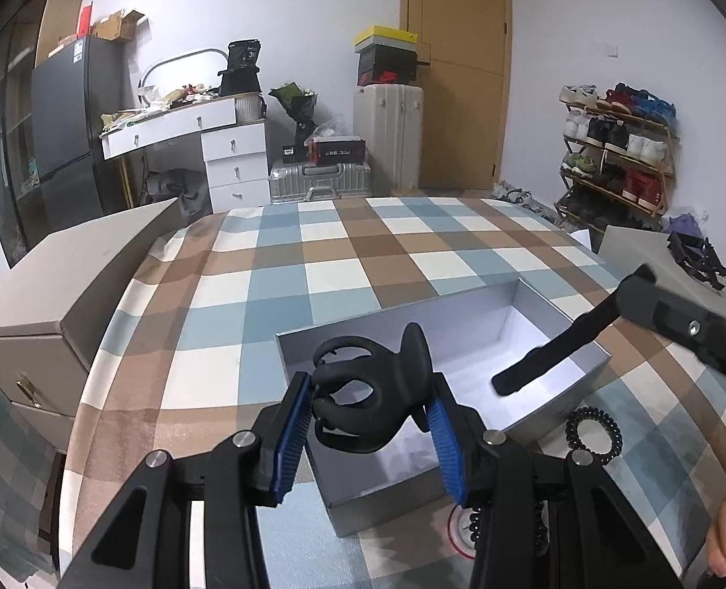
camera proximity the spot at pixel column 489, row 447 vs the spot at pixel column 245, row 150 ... spot at pixel column 489, row 447
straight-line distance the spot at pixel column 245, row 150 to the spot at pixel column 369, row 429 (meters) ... 1.63
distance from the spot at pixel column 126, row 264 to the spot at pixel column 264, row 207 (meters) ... 0.28
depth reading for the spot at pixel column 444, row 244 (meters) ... 0.41
